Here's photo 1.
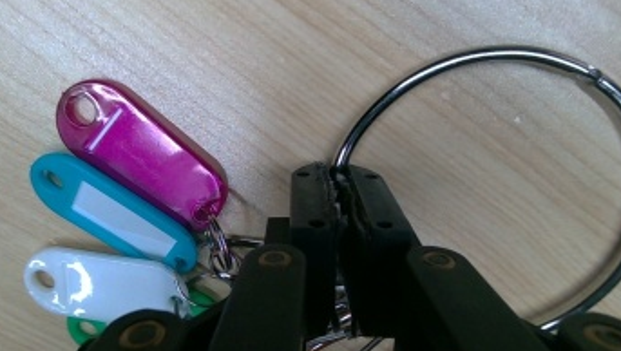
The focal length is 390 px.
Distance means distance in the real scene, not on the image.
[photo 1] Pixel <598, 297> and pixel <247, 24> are 12.5 cm apart.
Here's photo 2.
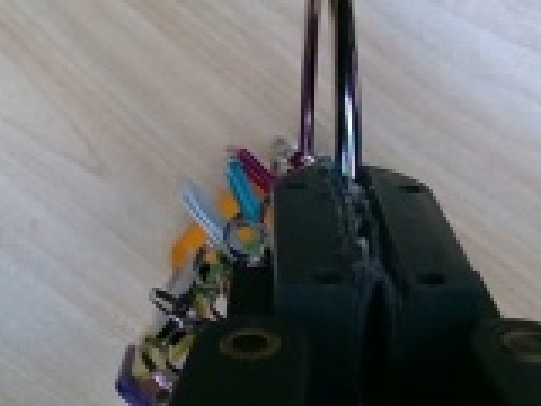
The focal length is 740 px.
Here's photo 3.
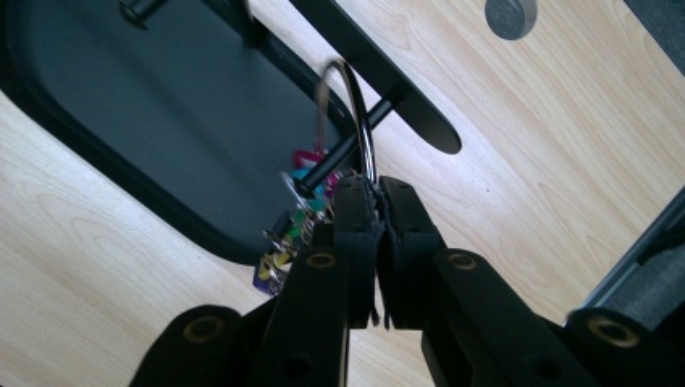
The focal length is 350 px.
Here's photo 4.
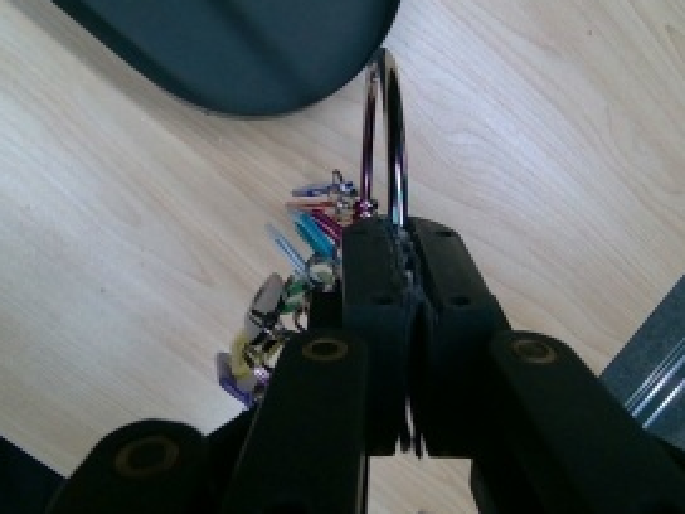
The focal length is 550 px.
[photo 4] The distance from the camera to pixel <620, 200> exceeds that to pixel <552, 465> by 28.1 cm.
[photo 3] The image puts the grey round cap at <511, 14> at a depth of 31.5 cm.
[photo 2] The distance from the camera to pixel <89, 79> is 24.5 cm.
